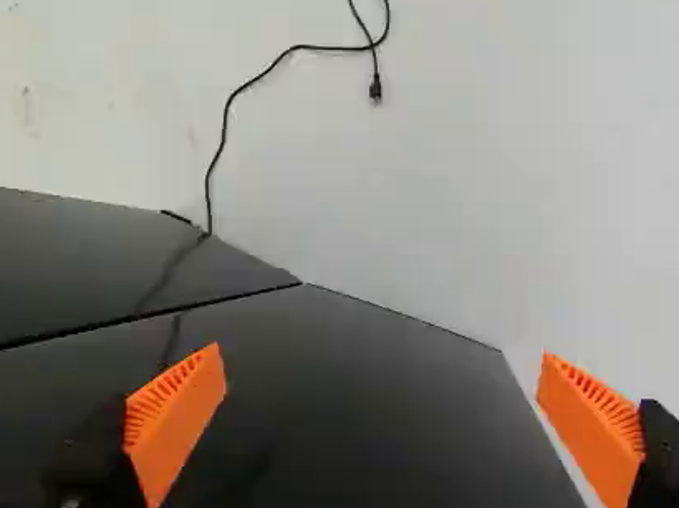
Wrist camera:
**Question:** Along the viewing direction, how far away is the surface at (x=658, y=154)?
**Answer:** 0.774 meters

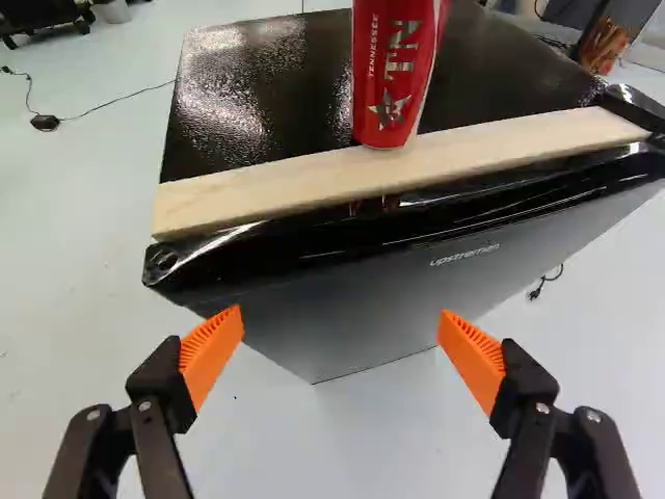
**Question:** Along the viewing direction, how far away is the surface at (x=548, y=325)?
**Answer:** 0.954 meters

